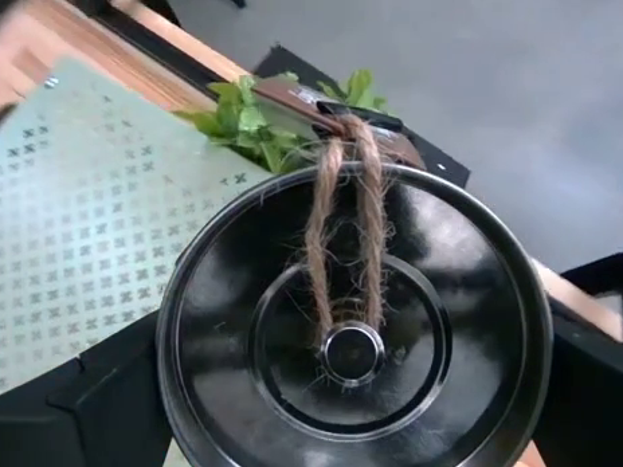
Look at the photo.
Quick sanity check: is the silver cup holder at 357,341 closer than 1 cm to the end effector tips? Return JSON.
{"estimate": false}
